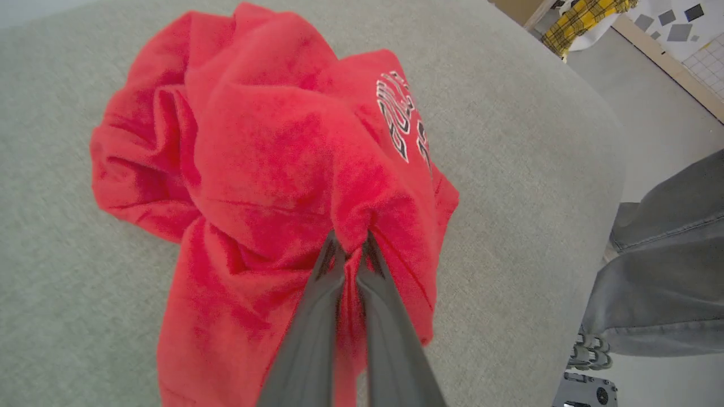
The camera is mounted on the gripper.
<question>The spot at (182, 85) vs the spot at (140, 40), which is nearer the lens?
1: the spot at (182, 85)
2: the spot at (140, 40)</question>
<answer>1</answer>
<question>The spot at (181, 51) vs the spot at (498, 77), which is nearer the lens?
1: the spot at (498, 77)
2: the spot at (181, 51)</question>
<answer>2</answer>
<question>The spot at (530, 290) vs the spot at (591, 235), which is nearer the lens?
1: the spot at (591, 235)
2: the spot at (530, 290)</question>
<answer>2</answer>
<question>In the actual world, the spot at (530, 290) is how far from the spot at (61, 52)?
1: 39.7 cm
2: 25.1 cm
3: 15.8 cm</question>
<answer>1</answer>
<question>Give me the depth of the spot at (61, 52).
1: 10.1 cm
2: 20.0 cm</question>
<answer>2</answer>
<question>How far would I have to move to get from the spot at (498, 77) to the spot at (591, 235) in a straight line?
1: 9.9 cm
2: 19.3 cm</question>
<answer>2</answer>
